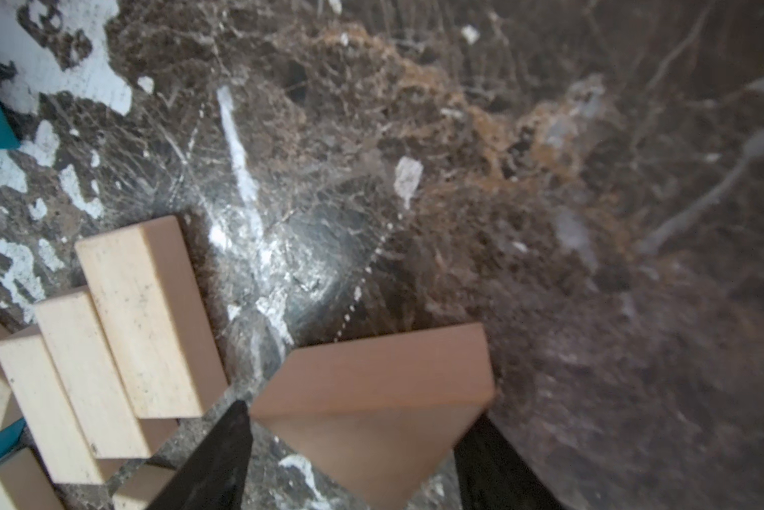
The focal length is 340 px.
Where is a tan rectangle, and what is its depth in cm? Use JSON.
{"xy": [119, 435], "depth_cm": 12.1}
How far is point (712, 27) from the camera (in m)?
0.07
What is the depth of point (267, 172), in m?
0.10
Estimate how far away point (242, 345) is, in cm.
11.6
